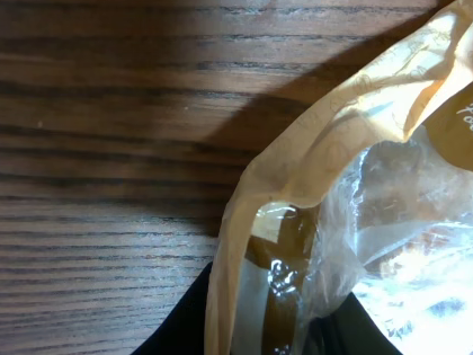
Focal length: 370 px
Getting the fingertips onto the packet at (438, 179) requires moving 46 mm right, 23 mm up and 13 mm forward.
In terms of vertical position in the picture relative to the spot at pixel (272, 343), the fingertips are further up.
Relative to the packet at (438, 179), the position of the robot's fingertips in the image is lower.
